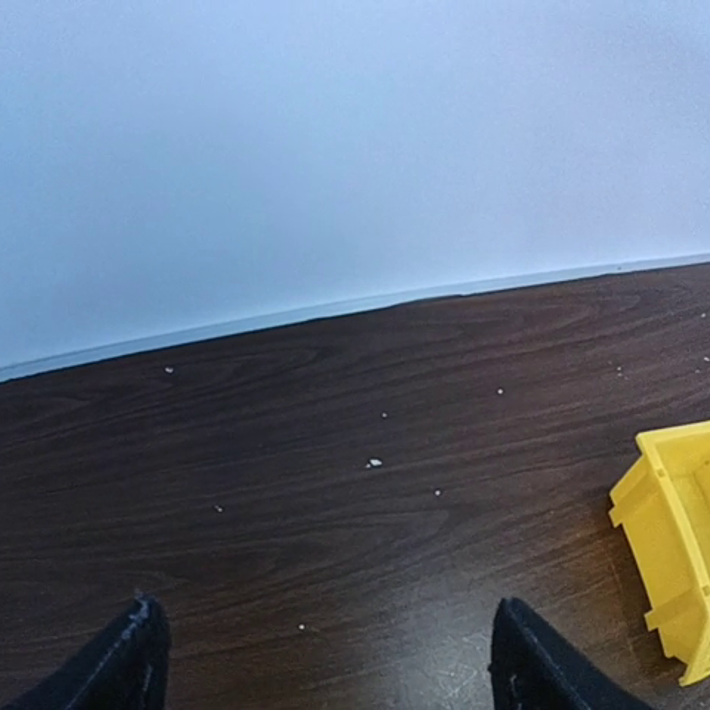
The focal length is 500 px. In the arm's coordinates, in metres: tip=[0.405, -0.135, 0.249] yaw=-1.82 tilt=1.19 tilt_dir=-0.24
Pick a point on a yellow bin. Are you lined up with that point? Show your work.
Yellow bin: pixel (682, 531)
Spot straight below the gripper: below the picture
Gap right in the picture: about 0.225 m
Gap up in the picture: about 0.077 m
Picture right, in the arm's axes = (cos(yaw), sin(yaw)) = (cos(-1.82), sin(-1.82)) = (-0.247, -0.969)
Picture up, in the arm's axes = (-sin(yaw), cos(yaw)) = (0.969, -0.247)
Move = gap right * picture right + gap up * picture up = 0.225 * (-0.247, -0.969) + 0.077 * (0.969, -0.247) = (0.019, -0.237) m
Target = tip + move = (0.405, -0.135) + (0.019, -0.237) = (0.424, -0.372) m
Distance to move = sqrt(0.019^2 + (-0.237)^2) = 0.238 m
Lined up (within 0.02 m)? 0.238 >= 0.02, so no
